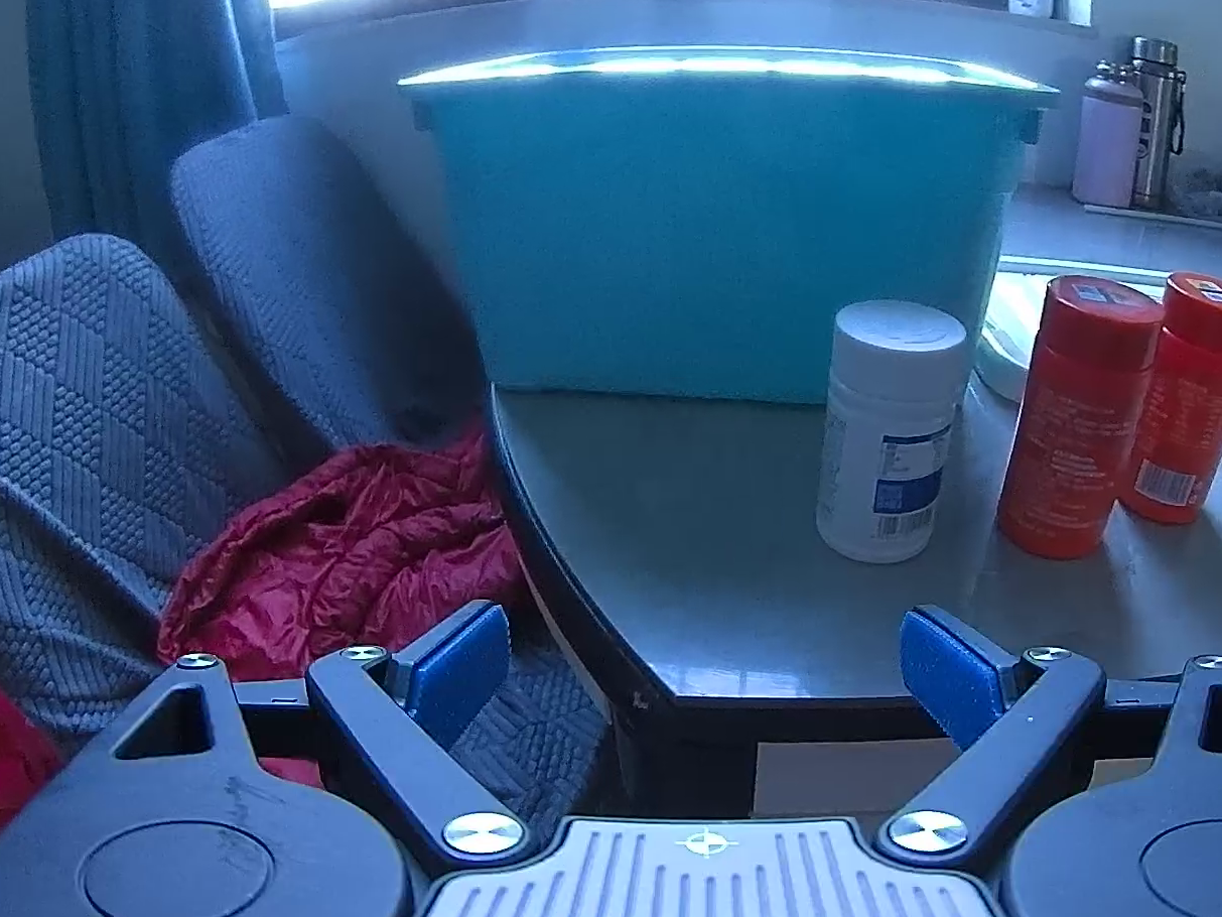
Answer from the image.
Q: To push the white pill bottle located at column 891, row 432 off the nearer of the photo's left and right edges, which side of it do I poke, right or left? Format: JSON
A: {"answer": "left"}
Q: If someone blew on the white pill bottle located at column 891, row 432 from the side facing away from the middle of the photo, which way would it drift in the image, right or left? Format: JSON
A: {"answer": "left"}
